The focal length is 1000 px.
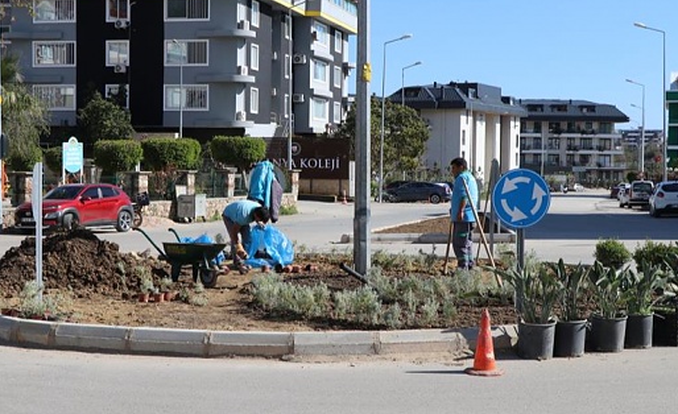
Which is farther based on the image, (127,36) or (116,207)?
(127,36)

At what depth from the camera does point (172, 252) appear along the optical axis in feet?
42.6

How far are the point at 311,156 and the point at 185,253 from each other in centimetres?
5024

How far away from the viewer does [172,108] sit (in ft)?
220

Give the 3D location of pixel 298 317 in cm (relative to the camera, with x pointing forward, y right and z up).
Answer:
(1072, -43, -119)

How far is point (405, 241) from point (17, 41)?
49.6 m

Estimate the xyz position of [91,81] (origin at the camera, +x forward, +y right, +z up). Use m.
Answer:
(67.73, -16.90, 8.61)

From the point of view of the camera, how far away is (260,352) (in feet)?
31.1

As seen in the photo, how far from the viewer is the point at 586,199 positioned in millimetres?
80463

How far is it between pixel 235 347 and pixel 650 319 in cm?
412

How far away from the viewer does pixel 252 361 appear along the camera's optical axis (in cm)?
929

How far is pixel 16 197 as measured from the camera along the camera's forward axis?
33.1 metres

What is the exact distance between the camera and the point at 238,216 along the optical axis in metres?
15.0

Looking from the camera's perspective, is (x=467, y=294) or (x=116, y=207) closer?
(x=467, y=294)

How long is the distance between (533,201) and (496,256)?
8.69m

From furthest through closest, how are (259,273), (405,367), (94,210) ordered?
(94,210), (259,273), (405,367)

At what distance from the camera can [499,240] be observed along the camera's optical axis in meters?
25.1

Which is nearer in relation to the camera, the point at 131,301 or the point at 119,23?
the point at 131,301

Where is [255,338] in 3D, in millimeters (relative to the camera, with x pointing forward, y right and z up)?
(9521, -802, -1256)

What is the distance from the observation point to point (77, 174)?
4596 cm

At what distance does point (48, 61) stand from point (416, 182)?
87.4 feet

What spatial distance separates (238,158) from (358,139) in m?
41.3

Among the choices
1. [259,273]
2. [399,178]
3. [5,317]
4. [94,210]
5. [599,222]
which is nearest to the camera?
[5,317]
